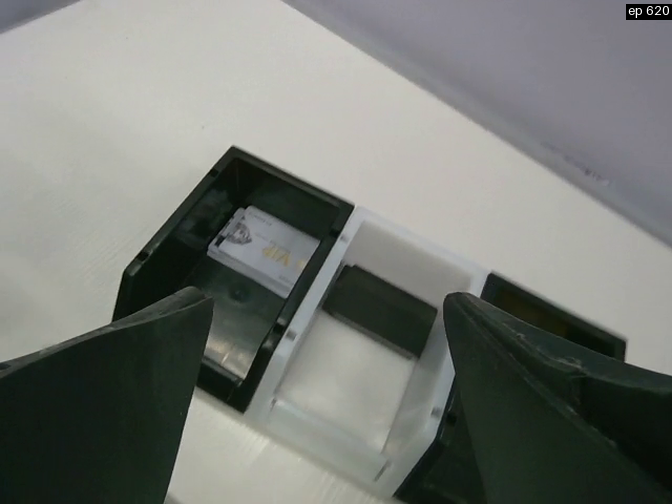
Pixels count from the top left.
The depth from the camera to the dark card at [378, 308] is 15 inches.
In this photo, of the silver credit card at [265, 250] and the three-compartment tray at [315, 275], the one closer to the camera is the three-compartment tray.
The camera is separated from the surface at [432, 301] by 15 inches.
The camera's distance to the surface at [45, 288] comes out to 14 inches.
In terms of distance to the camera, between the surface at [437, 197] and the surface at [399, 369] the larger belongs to the surface at [437, 197].
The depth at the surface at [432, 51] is 21 inches.
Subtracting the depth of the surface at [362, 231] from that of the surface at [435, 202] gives 4 inches.
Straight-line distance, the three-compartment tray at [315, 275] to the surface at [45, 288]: 9 inches.
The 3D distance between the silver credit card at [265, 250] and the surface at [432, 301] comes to 6 inches.
